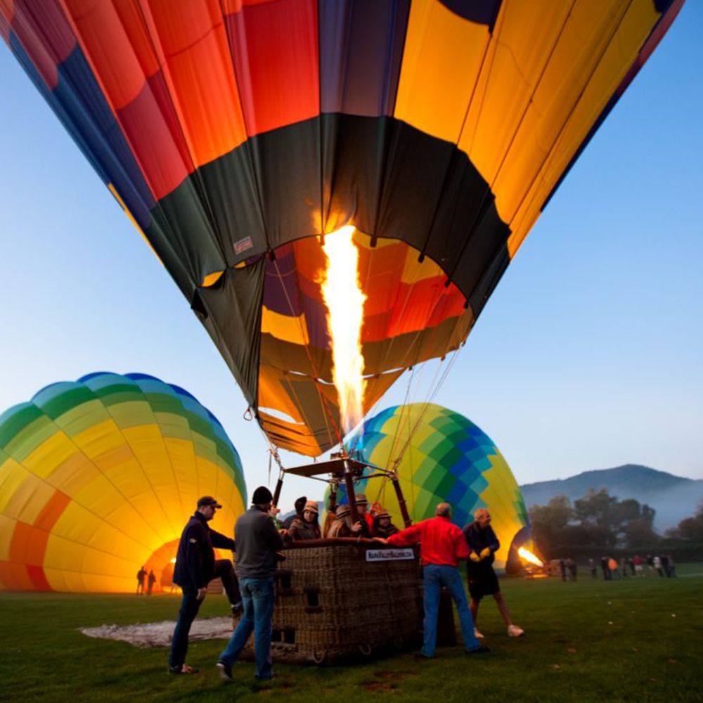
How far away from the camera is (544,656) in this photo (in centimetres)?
439

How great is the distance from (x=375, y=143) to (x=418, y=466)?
12.6 meters

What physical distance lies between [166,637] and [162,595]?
26.9 ft

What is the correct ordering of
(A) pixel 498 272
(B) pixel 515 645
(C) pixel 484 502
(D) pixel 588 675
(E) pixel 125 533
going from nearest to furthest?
(D) pixel 588 675 → (B) pixel 515 645 → (A) pixel 498 272 → (E) pixel 125 533 → (C) pixel 484 502

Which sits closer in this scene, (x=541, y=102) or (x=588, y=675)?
(x=588, y=675)

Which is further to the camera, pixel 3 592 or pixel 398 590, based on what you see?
pixel 3 592

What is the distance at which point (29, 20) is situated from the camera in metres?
6.43

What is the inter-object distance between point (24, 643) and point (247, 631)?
346cm

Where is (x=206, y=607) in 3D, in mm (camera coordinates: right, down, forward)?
(-2745, 4833, 10508)

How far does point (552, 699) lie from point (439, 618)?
2.14m

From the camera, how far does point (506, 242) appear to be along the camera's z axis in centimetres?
707

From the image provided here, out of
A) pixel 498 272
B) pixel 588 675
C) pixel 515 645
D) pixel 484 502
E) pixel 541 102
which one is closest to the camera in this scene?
pixel 588 675

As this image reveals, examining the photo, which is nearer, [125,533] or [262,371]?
[262,371]

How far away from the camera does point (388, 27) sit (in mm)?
5383

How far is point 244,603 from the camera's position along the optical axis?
162 inches

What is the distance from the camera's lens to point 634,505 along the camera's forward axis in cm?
6494

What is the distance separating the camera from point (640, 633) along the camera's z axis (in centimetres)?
546

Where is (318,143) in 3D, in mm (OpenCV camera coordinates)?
(-331, -2105, 5629)

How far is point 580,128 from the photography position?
6.59m

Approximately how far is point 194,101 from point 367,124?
6.10 ft

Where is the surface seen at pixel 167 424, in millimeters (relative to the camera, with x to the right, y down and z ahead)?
(-4725, 1870, 14281)

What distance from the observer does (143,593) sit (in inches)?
523

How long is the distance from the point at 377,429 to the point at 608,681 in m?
14.8
